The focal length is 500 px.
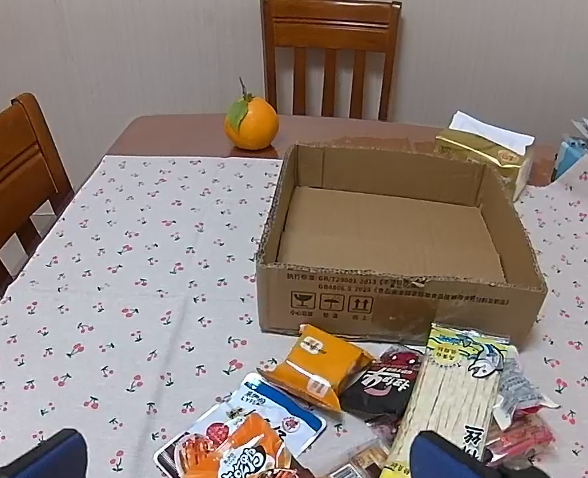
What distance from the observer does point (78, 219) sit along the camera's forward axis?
586mm

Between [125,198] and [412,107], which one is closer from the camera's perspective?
[125,198]

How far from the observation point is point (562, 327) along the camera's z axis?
17.99 inches

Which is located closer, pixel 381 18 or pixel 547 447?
pixel 547 447

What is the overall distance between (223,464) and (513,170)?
1.729 feet

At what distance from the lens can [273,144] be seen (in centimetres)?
76.0

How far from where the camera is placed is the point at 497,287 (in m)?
0.386

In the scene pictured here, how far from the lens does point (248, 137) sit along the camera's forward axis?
71.3 cm

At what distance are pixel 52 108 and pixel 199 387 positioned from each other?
1.486 metres

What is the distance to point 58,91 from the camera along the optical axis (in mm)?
1495

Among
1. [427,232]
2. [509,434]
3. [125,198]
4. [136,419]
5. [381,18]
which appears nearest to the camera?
[509,434]

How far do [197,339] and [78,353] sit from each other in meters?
0.112

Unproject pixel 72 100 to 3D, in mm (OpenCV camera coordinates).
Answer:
(-728, -491, 1517)

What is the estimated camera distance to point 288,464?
1.028ft

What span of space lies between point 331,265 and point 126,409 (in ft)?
0.804

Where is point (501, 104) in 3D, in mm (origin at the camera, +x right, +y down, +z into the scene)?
(659, -444, 1444)

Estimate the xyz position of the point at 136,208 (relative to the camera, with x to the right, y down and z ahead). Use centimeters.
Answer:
(-19.7, -4.3, 60.7)

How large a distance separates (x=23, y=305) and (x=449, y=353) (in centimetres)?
41.4

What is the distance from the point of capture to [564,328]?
0.457 m

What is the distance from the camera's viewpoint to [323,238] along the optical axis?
53.8 cm

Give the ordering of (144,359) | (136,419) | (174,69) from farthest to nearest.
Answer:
(174,69) > (144,359) > (136,419)

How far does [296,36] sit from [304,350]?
1133 millimetres
